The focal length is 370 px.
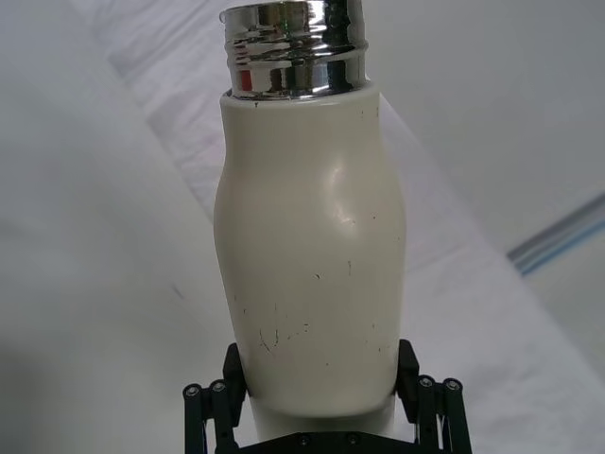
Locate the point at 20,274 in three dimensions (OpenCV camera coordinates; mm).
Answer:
(-187, 27, 241)

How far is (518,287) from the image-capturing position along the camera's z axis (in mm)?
499

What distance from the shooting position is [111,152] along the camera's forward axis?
433mm

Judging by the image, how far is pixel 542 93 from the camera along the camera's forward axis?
0.627m

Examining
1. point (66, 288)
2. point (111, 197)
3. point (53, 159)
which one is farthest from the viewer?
point (111, 197)

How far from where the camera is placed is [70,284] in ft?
0.885

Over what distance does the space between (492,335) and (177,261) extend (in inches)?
16.56

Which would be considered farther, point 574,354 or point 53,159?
point 574,354

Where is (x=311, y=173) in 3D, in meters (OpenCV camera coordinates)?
(0.002, -0.017, 0.110)

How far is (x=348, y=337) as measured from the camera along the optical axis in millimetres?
132

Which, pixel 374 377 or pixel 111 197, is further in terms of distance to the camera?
pixel 111 197

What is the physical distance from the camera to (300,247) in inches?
4.50

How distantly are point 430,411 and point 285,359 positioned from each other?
60mm

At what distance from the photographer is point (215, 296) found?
0.431m

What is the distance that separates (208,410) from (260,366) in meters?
0.029

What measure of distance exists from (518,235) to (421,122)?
0.904 ft

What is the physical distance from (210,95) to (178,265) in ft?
1.054

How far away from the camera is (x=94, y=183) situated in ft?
1.214

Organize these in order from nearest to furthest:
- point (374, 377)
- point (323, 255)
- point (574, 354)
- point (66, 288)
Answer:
point (323, 255) < point (374, 377) < point (66, 288) < point (574, 354)

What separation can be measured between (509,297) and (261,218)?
0.489 metres

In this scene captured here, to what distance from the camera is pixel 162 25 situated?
0.616m

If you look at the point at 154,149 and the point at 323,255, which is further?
the point at 154,149

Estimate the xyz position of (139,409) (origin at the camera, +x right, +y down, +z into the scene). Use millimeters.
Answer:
(-114, 120, 252)
